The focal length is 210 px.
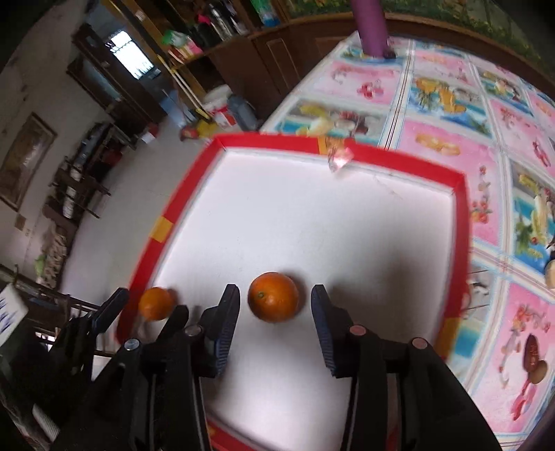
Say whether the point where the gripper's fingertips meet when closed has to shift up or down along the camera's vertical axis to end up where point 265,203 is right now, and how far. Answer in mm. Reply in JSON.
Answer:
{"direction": "up", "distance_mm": 65}

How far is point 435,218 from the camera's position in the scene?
0.135 meters

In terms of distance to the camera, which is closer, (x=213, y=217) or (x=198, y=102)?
(x=213, y=217)

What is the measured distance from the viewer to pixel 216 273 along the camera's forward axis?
17.9 centimetres

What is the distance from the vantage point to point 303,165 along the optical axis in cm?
19.7

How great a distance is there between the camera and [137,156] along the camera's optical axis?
243.8 cm

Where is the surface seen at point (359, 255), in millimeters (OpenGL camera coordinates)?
(61, -15, -147)

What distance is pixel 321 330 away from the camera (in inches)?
3.26

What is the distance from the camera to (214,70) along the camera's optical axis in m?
1.490

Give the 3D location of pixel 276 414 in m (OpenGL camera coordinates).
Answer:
(0.001, -0.132, -0.115)

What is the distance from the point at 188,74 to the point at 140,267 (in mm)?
1941

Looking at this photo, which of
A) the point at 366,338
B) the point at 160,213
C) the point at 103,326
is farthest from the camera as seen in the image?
the point at 160,213

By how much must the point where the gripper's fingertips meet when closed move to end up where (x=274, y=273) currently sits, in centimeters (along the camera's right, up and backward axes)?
(-0.2, 1.2, -0.2)

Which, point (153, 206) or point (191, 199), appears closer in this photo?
point (191, 199)

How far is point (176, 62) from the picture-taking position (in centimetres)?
120.1

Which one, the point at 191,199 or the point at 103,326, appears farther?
the point at 191,199

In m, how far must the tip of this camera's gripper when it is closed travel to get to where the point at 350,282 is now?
0.053

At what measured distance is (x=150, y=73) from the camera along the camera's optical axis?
3.008m

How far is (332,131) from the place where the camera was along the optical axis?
216mm

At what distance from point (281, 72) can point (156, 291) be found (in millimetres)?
1440

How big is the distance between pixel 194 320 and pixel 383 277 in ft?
0.510

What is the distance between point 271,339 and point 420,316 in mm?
108

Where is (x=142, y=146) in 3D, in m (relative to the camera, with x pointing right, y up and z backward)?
(-1.998, 1.313, -2.562)

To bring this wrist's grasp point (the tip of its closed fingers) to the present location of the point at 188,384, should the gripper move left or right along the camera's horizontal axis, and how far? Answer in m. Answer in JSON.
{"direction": "left", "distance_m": 0.027}

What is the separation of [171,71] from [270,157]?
1892 mm

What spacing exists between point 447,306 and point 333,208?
118 mm

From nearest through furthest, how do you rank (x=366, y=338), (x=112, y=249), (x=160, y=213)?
(x=366, y=338)
(x=160, y=213)
(x=112, y=249)
